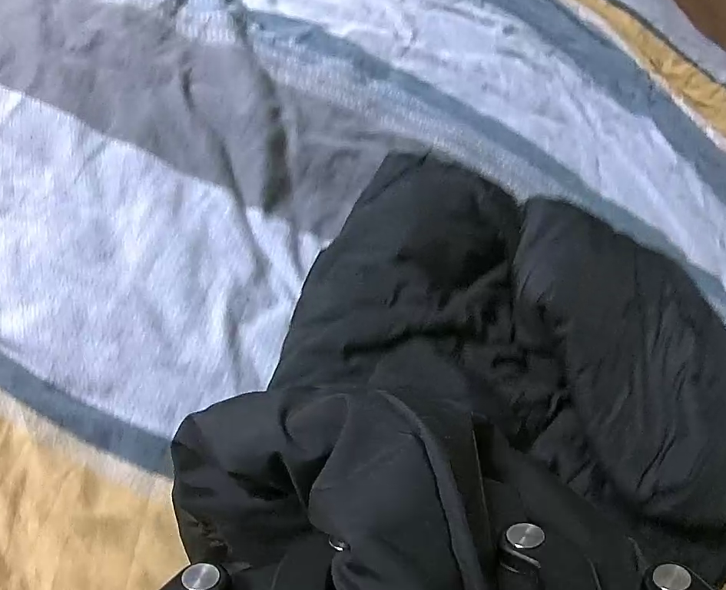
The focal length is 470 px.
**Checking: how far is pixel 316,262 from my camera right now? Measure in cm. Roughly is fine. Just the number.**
31

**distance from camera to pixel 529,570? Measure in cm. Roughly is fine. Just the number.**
7

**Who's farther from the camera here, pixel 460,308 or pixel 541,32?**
pixel 541,32

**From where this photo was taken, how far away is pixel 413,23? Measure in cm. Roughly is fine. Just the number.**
56

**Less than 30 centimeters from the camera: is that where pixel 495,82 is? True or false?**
False.

